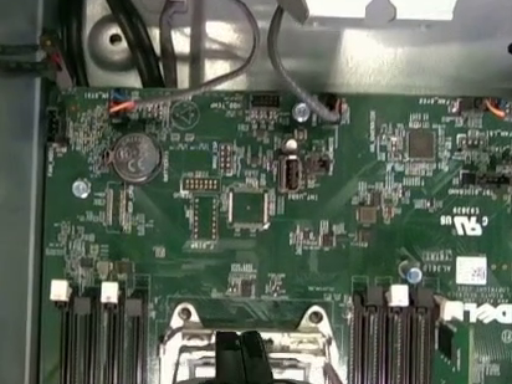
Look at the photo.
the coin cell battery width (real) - 2.1 cm
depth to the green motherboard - 21.1 cm
